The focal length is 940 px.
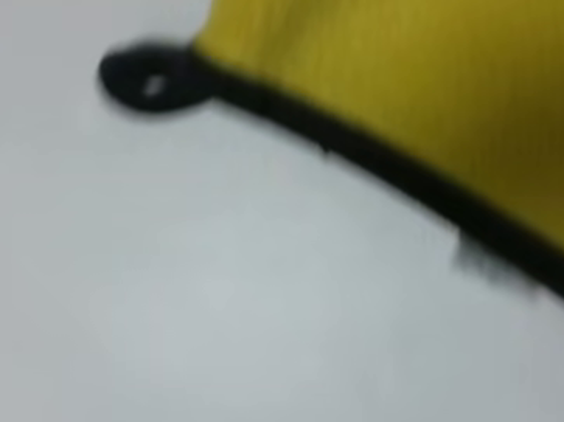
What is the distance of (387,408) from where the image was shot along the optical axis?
24.1 centimetres

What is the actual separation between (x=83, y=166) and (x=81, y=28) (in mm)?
35

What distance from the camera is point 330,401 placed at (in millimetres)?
245

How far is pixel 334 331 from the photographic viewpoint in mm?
242

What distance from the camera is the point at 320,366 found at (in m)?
0.244

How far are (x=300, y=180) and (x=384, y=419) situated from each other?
0.065 metres

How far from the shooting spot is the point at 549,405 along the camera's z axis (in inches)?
9.10

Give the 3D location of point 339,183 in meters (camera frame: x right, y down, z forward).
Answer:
(0.014, -0.007, 0.237)

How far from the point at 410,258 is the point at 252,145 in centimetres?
4.9

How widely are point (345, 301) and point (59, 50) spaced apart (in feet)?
0.313

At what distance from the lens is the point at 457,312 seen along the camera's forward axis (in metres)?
0.234

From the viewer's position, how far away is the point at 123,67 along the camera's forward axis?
0.237 metres

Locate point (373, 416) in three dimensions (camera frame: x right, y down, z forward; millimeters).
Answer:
(24, 53, 242)

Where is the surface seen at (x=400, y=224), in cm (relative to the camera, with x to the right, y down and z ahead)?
(3.0, 0.3, 23.4)

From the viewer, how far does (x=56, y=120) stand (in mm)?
243

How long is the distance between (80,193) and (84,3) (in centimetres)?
4.8

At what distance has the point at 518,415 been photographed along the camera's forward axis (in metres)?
0.233
